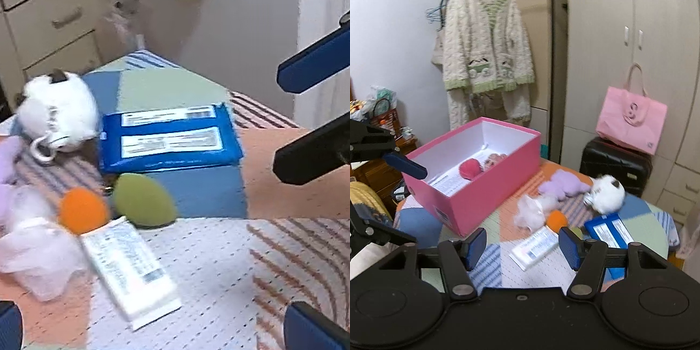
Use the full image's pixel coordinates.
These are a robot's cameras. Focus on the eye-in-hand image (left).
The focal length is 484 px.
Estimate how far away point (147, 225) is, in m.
0.401
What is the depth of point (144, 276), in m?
0.346
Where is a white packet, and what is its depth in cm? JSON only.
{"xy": [130, 272], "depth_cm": 34.9}
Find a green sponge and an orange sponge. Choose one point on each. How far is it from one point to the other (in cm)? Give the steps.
Green sponge: pixel (143, 202), depth ≈ 39.1 cm
Orange sponge: pixel (83, 211), depth ≈ 38.0 cm
Offset in the image plane ≈ 4.8 cm
Depth offset = 39.1 - 38.0 = 1.1 cm
Straight-line distance = √(offset in the image plane² + depth offset²) = √(4.8² + 1.1²) = 4.9 cm
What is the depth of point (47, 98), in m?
0.443
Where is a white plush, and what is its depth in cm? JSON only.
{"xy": [57, 114], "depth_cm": 44.0}
